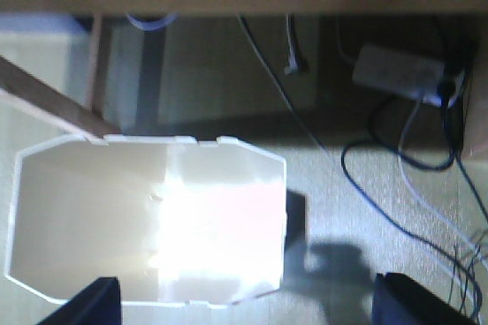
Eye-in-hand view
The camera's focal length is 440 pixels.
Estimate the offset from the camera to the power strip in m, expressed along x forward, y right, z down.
(0.946, 0.340, -0.266)

